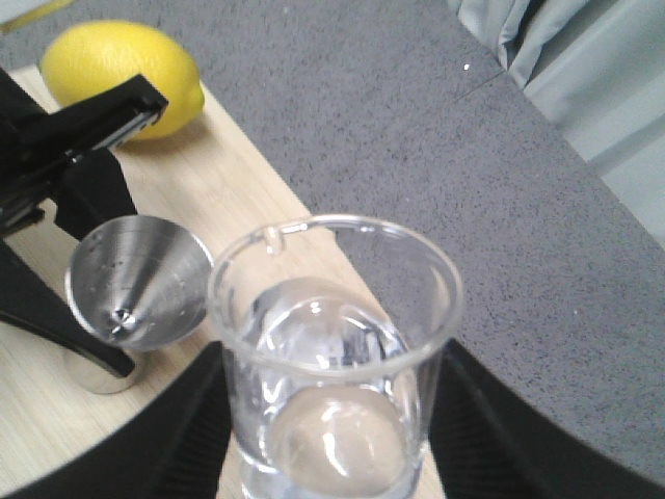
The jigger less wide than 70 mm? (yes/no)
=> Yes
